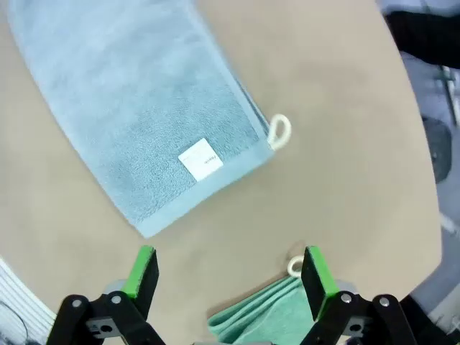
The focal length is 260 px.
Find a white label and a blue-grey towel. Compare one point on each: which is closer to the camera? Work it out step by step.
White label: at (200, 159), depth ≈ 25.4 cm
Blue-grey towel: at (136, 83), depth ≈ 22.3 cm
Comparison: 22.3 < 25.4
Closer: blue-grey towel
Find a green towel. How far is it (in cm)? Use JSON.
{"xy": [275, 315], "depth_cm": 31.2}
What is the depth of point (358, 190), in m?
0.29
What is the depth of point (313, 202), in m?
0.29
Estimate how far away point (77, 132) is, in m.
0.23
